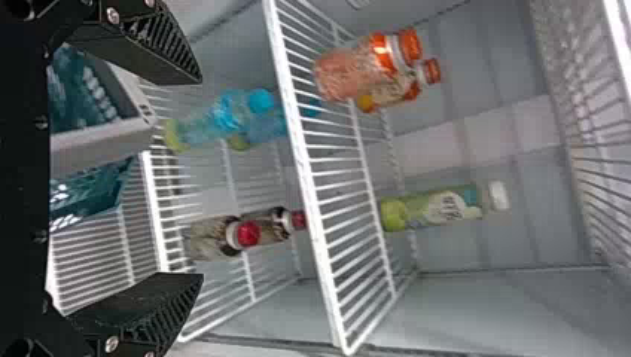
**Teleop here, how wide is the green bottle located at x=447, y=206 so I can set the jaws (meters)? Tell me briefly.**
Approximately 0.048 metres.

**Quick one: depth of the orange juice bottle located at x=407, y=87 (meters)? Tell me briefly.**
Looks like 0.477 metres.

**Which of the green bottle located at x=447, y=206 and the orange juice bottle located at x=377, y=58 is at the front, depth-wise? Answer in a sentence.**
It's the orange juice bottle.

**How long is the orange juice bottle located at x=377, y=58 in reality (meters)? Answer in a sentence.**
I'd say 0.130 metres.

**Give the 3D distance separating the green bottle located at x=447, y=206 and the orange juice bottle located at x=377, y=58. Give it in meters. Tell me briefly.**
Just about 0.222 metres.

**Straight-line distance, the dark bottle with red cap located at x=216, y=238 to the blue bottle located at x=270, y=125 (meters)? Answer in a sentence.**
I get 0.215 metres.

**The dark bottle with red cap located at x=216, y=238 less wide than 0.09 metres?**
yes

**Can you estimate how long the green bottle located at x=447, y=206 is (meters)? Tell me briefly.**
Approximately 0.171 metres.

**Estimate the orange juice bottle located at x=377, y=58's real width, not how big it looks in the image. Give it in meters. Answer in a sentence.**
It's about 0.058 metres across.

